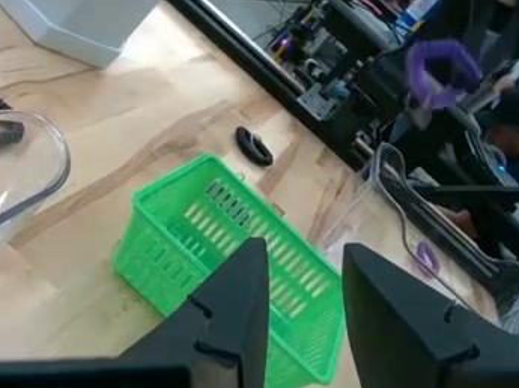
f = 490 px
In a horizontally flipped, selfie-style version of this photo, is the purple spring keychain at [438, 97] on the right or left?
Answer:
left
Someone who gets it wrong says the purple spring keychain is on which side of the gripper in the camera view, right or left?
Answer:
left
